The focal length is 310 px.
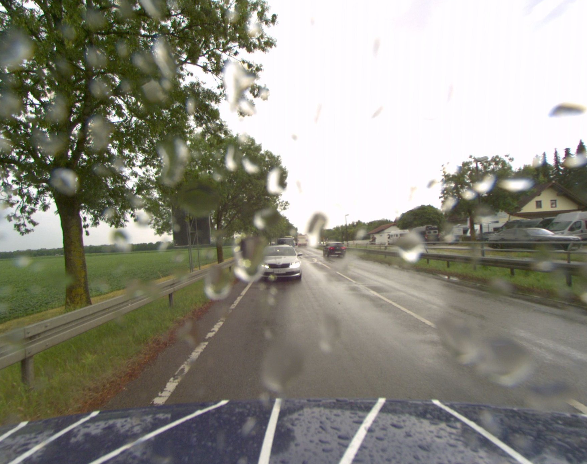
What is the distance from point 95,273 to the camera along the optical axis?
109 ft

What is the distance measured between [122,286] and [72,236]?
49.4ft

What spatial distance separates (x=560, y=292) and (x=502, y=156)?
31.3 meters

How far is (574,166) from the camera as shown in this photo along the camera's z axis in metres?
53.2

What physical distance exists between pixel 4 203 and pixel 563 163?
73.0 m

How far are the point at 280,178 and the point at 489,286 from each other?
20.0 m

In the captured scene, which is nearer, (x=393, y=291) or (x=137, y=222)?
(x=393, y=291)

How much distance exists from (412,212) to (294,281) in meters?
48.5

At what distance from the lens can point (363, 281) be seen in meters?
12.1

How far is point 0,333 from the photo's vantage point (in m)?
9.51

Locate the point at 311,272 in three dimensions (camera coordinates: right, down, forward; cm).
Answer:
(89, 210, 1544)

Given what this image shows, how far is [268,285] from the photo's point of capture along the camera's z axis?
38.0ft

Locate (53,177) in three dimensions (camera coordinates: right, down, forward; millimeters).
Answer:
(-6663, -1509, 8229)

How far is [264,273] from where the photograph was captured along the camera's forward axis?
38.1 feet

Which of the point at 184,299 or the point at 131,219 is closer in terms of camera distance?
the point at 184,299

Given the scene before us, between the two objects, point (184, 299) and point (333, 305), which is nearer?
point (333, 305)

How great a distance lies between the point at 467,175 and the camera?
34.9 m

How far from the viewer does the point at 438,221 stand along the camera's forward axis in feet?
180

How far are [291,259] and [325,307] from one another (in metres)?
5.02

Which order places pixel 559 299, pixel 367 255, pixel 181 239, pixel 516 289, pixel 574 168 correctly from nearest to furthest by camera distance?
pixel 559 299 < pixel 516 289 < pixel 181 239 < pixel 367 255 < pixel 574 168

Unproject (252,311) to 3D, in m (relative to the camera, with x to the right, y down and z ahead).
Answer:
(-1.02, 1.93, 7.32)

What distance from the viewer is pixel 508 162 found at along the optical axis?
114ft

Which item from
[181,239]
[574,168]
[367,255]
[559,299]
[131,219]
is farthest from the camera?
[574,168]
